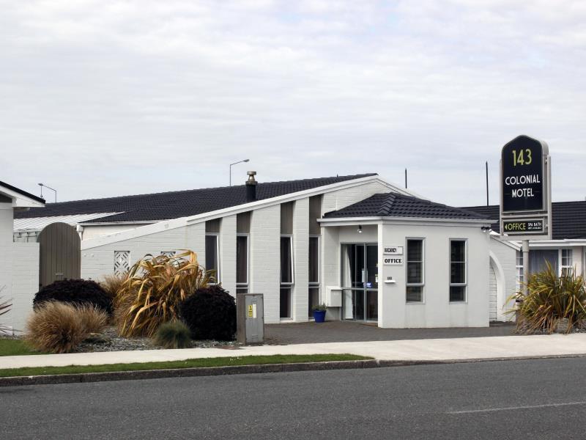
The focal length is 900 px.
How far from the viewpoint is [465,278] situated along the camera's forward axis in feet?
84.9

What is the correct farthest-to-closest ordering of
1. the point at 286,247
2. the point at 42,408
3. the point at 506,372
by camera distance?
the point at 286,247
the point at 506,372
the point at 42,408

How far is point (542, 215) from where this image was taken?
79.3ft

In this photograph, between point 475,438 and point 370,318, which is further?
point 370,318

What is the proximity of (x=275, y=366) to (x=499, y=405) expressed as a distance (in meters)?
4.91

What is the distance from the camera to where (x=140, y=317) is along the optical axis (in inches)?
765

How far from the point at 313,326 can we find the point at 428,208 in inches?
187

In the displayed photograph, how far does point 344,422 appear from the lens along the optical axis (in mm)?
9969

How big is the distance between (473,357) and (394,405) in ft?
21.4

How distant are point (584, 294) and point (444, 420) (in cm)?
1421

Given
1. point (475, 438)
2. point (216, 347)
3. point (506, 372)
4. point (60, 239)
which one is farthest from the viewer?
point (60, 239)

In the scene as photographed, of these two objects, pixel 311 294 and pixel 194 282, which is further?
pixel 311 294

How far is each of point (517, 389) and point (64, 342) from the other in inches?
332

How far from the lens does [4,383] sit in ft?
42.7

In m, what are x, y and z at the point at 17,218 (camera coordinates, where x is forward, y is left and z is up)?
(37.84, 11.64, 0.05)

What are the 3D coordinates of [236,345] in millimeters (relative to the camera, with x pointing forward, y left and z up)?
(18547, 1174, -2583)

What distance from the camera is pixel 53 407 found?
10.9m

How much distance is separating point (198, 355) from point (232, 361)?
1.10m

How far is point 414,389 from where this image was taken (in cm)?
1283

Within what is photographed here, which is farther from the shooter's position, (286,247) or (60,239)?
(286,247)

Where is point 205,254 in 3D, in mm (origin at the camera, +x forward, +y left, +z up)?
(24547, 2396, -932)

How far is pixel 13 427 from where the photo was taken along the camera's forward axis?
31.1 ft

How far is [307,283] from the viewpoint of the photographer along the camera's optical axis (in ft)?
86.1
